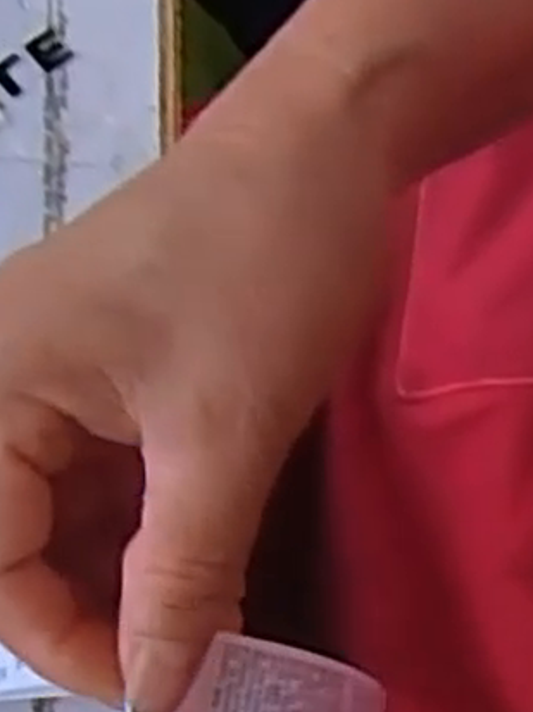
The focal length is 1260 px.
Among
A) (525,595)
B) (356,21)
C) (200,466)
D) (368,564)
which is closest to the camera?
(200,466)

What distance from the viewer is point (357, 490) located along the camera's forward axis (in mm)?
402

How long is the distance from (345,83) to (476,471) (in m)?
0.160

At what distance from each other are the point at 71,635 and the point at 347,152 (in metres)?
0.107

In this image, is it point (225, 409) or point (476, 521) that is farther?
point (476, 521)

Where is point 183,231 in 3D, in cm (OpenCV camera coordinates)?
(-1.5, -2.2, 24.1)

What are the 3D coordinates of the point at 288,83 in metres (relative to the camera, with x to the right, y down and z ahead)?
(0.005, -0.052, 0.254)

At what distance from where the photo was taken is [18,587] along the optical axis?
239 mm

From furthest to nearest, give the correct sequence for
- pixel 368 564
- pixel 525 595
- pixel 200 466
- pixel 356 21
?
pixel 368 564 > pixel 525 595 > pixel 356 21 > pixel 200 466

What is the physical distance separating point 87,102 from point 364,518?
0.498 ft

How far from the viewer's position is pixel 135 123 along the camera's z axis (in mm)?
395

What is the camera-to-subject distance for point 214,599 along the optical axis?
0.239 metres

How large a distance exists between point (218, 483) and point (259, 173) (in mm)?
58

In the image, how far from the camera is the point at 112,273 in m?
0.240

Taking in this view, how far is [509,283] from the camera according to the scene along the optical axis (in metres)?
0.385

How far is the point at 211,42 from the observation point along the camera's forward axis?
1020 mm

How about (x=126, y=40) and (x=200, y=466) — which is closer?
(x=200, y=466)

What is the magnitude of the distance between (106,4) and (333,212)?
193mm

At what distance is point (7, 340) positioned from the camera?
239mm

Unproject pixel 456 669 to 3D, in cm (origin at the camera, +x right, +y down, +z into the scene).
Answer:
(5.6, 9.2, 36.4)

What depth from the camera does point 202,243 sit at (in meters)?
0.240

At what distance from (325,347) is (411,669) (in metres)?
0.164

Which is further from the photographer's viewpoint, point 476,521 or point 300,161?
point 476,521
